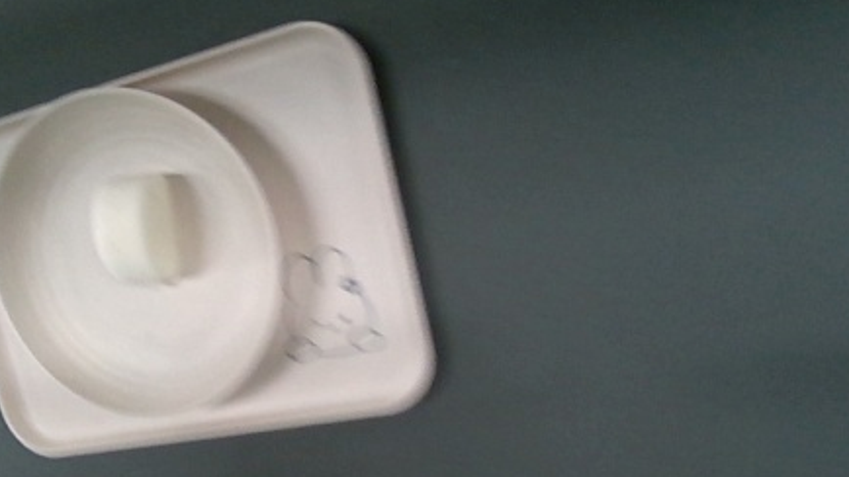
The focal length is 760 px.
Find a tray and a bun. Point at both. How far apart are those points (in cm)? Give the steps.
Tray: at (366, 176), depth ≈ 41.2 cm
Bun: at (155, 231), depth ≈ 43.2 cm
Gap in the image plane ≈ 12.3 cm
Depth gap = 43.2 − 41.2 = 2.0 cm
Total distance = √(gap in the image plane² + depth gap²) = √(12.3² + 2.0²) = 12.5 cm
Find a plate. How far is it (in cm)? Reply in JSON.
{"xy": [45, 280], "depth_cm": 48.1}
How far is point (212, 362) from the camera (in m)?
0.47
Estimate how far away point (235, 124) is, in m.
0.43
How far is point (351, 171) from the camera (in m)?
0.41
